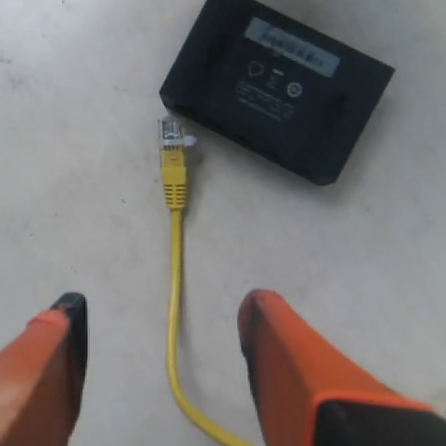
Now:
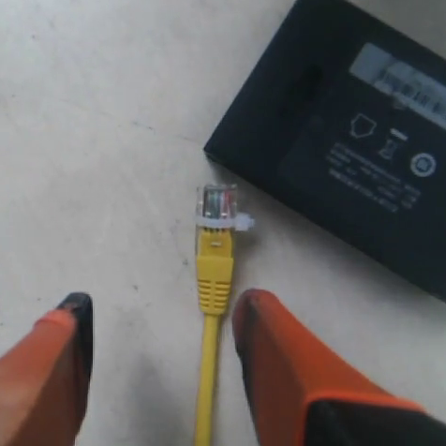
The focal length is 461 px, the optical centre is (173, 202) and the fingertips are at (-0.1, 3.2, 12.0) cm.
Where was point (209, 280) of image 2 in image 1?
[171, 184]
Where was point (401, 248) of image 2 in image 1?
[286, 144]
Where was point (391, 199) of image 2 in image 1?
[276, 112]
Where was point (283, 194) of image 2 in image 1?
[211, 116]
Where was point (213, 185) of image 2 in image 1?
[168, 119]
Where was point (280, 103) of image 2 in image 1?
[204, 59]
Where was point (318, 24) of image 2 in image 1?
[222, 8]
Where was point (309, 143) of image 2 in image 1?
[224, 82]
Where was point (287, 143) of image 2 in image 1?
[210, 83]
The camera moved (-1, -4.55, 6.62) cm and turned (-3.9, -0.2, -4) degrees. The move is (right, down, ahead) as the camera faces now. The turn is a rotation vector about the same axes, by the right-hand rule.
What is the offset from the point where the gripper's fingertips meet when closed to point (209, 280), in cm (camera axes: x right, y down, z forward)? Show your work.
In image 1: (171, 184)
Lens distortion: small
Without the rotation = (171, 184) rotated by (3.9, 0.2, 4) degrees = (175, 152)
Parallax in y = 152 - 280 = -128 px
Pixels from centre = 152 - 202 = -50 px
Depth = (focal length * move down - pixels from centre * move ahead) / parallax = (461 * (-4.55) - (-50) * 6.62) / (-128) = (-2097.55 - (-331)) / (-128) = -1766.55 / (-128) = 13.8 cm
Right of the camera = (x - centre x) * depth / focal length = (209 - 173) * 13.8 / 461 = 1.1 cm
Down from the camera = (y - centre y) * depth / focal length = (280 - 202) * 13.8 / 461 = 2.3 cm
Offset = (right, down, depth) - fingertips = (1.1, 2.3, 13.8) - (-0.1, 3.2, 12.0) = (1.2, -0.9, 1.8) cm
If I closed now, would that point be between the fingertips? no
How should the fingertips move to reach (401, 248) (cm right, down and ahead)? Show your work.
In image 1: (286, 144)
Lens distortion: small
Without the rotation = (286, 144) rotated by (3.9, 0.2, 4) degrees = (294, 120)
Parallax in y = 120 - 248 = -128 px
Pixels from centre = 120 - 202 = -82 px
Depth = (focal length * move down - pixels from centre * move ahead) / parallax = (461 * (-4.55) - (-82) * 6.62) / (-128) = (-2097.55 - (-542.84)) / (-128) = -1554.71 / (-128) = 12.1 cm
Right of the camera = (x - centre x) * depth / focal length = (401 - 173) * 12.1 / 461 = 6.0 cm
Down from the camera = (y - centre y) * depth / focal length = (248 - 202) * 12.1 / 461 = 1.2 cm
Offset = (right, down, depth) - fingertips = (6.0, 1.2, 12.1) - (-0.1, 3.2, 12.0) = (6.1, -2.0, 0.1) cm
If I closed now, would that point be between the fingertips? no
